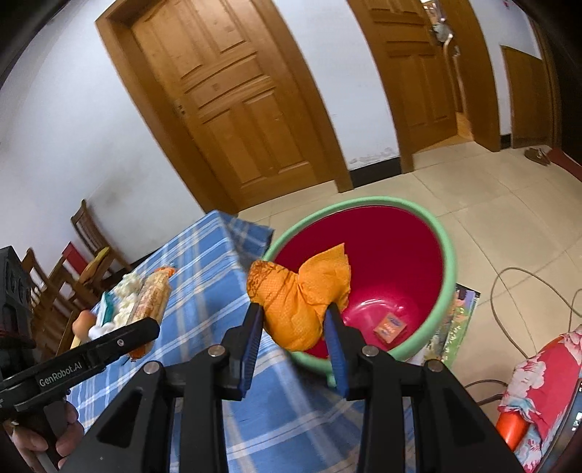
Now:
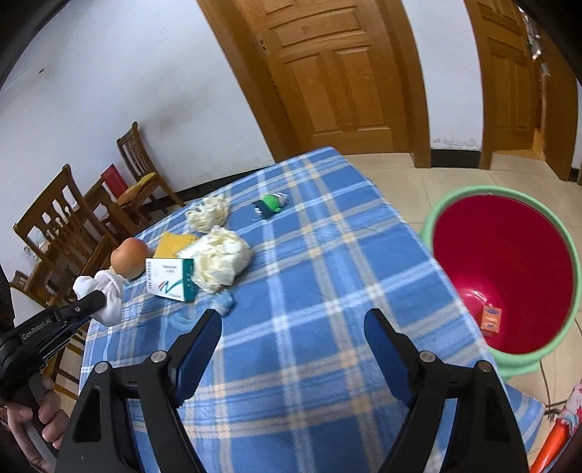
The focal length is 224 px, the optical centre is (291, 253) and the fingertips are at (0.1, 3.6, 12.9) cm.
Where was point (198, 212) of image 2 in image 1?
[120, 286]
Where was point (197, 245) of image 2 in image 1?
[119, 310]
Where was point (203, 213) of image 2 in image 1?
[122, 286]
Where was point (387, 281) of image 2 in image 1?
[214, 315]
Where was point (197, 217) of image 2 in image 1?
[119, 290]
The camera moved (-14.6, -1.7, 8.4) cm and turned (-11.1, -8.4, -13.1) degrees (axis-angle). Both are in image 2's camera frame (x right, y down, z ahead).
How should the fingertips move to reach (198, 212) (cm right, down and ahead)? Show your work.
Same point in image 1: (120, 286)
Lens distortion: too large to triangulate
Depth ≈ 31.6 cm
Right of the camera ≈ -14.2 cm
Down from the camera ≈ -6.2 cm
From the fingertips = (right, down, depth) − fingertips = (-14.2, -6.2, 31.6) − (0.1, 3.6, 12.9) = (-14.3, -9.8, 18.7) cm
Is that point where the fingertips would close? no
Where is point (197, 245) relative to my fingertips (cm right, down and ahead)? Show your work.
Same point in image 1: (119, 310)
Lens distortion: too large to triangulate
Depth ≈ 26.5 cm
Right of the camera ≈ -11.9 cm
Down from the camera ≈ -1.0 cm
From the fingertips = (right, down, depth) − fingertips = (-11.9, -1.0, 26.5) − (0.1, 3.6, 12.9) = (-12.0, -4.6, 13.6) cm
Is that point where the fingertips would close? no
